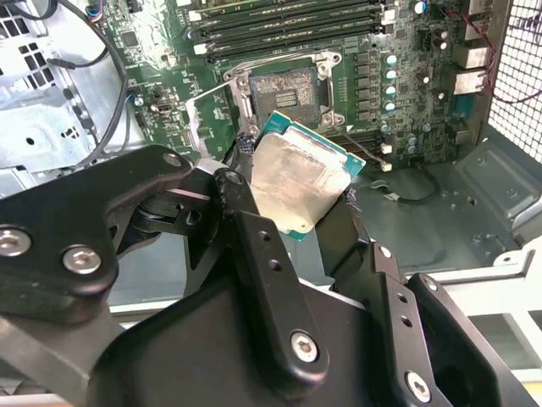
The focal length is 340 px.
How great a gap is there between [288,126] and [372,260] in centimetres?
6.0

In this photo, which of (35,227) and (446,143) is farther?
(446,143)

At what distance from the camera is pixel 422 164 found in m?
0.335

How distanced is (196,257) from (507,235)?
0.217m

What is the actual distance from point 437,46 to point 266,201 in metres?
0.223

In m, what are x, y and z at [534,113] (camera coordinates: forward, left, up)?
(0.220, -0.176, 0.059)

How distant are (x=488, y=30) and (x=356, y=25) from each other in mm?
99

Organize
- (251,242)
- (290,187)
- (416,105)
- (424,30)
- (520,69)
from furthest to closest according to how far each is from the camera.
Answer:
(416,105), (424,30), (520,69), (290,187), (251,242)

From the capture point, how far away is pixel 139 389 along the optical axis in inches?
1.96

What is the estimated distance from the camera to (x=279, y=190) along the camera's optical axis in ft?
0.471

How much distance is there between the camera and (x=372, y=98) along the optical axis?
303mm

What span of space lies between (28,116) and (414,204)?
1.032ft

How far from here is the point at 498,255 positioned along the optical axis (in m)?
0.217

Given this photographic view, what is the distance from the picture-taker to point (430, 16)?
26.4cm

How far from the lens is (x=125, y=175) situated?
0.283ft

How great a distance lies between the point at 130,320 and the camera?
25.6 centimetres

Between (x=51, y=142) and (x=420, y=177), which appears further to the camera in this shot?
(x=420, y=177)

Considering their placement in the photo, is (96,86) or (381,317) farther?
(96,86)

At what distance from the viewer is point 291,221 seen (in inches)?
6.10

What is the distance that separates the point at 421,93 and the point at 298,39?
12.1 centimetres

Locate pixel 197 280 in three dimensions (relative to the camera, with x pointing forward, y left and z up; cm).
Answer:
(9.7, 2.1, -2.3)

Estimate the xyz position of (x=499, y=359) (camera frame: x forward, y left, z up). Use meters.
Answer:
(0.088, -0.061, -0.042)

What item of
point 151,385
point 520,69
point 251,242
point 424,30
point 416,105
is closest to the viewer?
point 151,385
